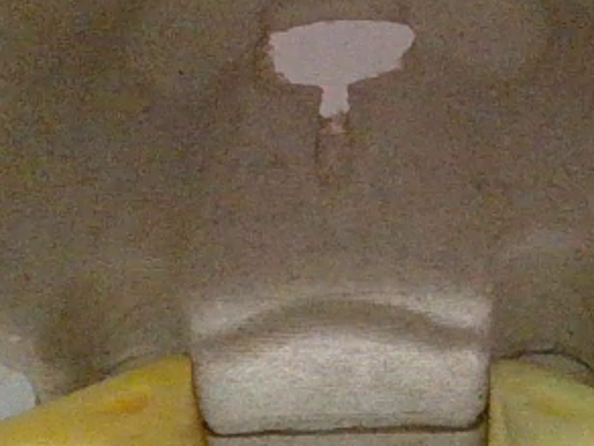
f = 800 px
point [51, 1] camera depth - 10.3 cm
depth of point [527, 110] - 10.2 cm
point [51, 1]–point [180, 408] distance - 5.5 cm
